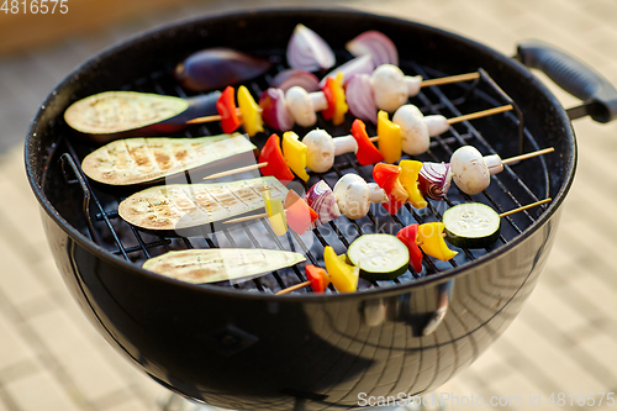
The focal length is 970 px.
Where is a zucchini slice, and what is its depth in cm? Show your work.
Pixel: (379, 257)
Endpoints: (347, 251), (409, 262)
Apparent size = sqrt((409 - 347)**2 + (262 - 251)**2) = 63 px
Actual size ~ 4.4 cm
Depth = focal length * actual size / apparent size = 970 * 4.4 / 63 = 67.7 cm
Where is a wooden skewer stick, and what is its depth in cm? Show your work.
Pixel: (423, 85)
Endpoints: (186, 122), (478, 75)
Apparent size = sqrt((478 - 186)**2 + (122 - 75)**2) = 296 px
Actual size ~ 25.0 cm
Depth = focal length * actual size / apparent size = 970 * 25.0 / 296 = 81.9 cm
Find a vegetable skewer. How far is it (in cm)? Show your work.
Pixel: (360, 145)
Endpoints: (207, 177), (511, 107)
Apparent size = sqrt((511 - 207)**2 + (177 - 107)**2) = 312 px
Actual size ~ 24.2 cm
Depth = focal length * actual size / apparent size = 970 * 24.2 / 312 = 75.2 cm
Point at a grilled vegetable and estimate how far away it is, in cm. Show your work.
Pixel: (158, 157)
Endpoints: (82, 168), (254, 146)
Apparent size = sqrt((254 - 82)**2 + (168 - 146)**2) = 173 px
Actual size ~ 13.5 cm
Depth = focal length * actual size / apparent size = 970 * 13.5 / 173 = 75.7 cm
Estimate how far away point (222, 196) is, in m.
0.715
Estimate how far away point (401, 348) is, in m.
0.642
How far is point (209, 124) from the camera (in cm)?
81.6
